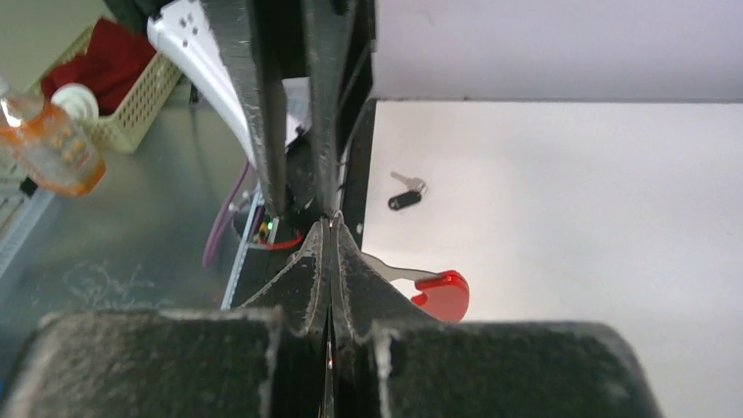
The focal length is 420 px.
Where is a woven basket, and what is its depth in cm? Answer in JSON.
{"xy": [116, 131], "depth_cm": 66.3}
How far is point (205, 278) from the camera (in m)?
0.55
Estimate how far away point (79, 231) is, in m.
0.62
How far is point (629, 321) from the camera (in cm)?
46.5
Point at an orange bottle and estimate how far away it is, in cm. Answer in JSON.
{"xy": [32, 128], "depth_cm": 55.5}
